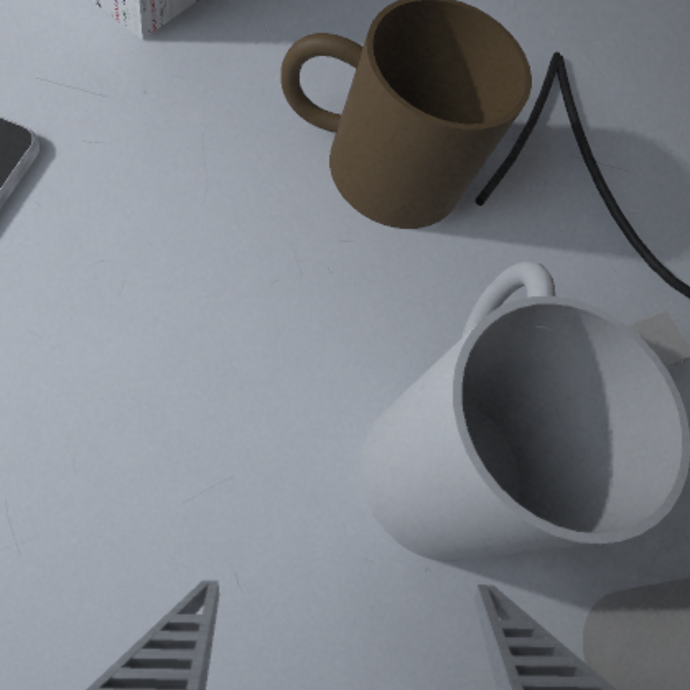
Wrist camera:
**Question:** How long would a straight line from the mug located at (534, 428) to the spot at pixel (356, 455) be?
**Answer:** That's roughly 83 millimetres.

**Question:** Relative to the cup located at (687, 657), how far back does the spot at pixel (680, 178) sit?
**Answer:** Approximately 201 millimetres.

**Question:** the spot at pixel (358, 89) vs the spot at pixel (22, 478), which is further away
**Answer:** The spot at pixel (358, 89).

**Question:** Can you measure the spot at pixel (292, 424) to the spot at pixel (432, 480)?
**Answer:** Approximately 93 millimetres.

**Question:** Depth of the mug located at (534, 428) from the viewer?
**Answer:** Roughly 279 millimetres.

